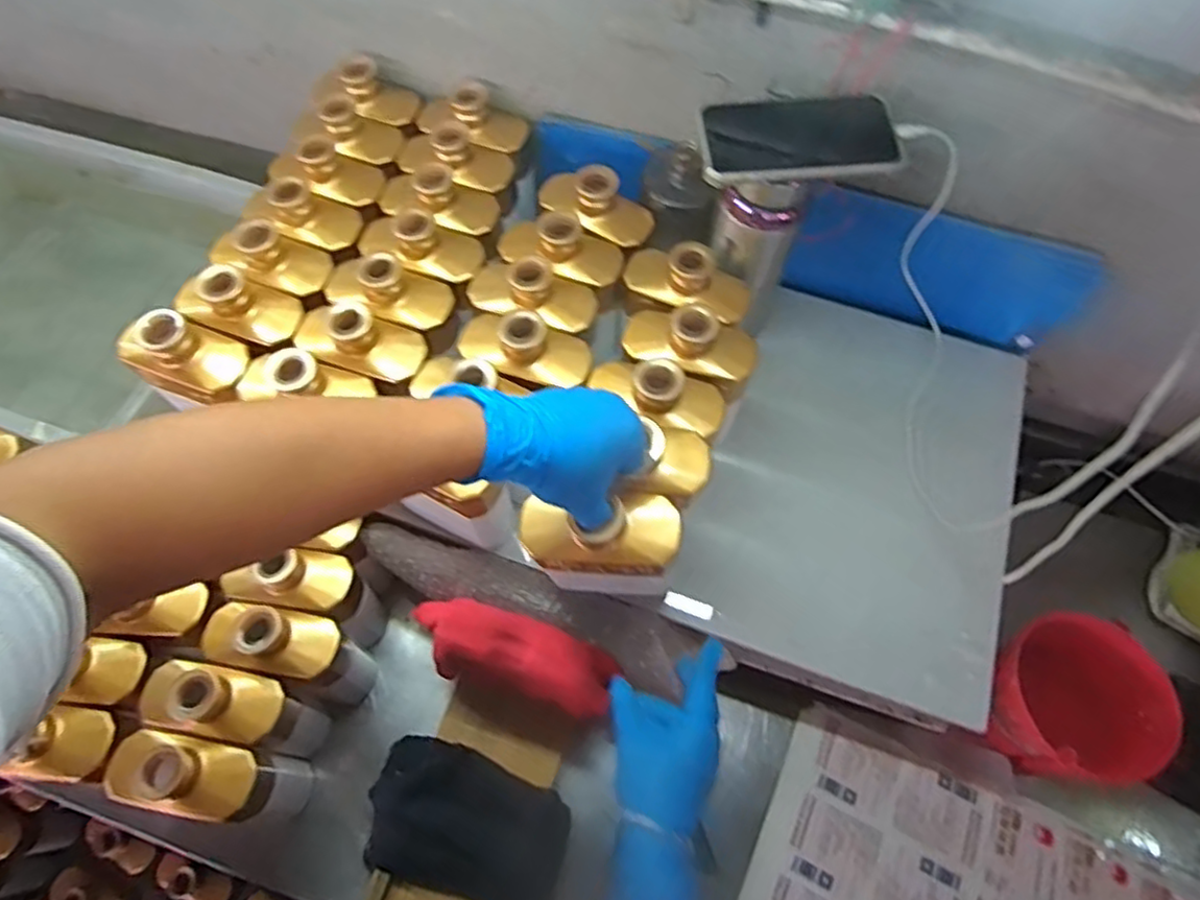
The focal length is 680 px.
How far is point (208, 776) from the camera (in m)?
0.554
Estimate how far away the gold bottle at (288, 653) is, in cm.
63.0
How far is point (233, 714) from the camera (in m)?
0.578
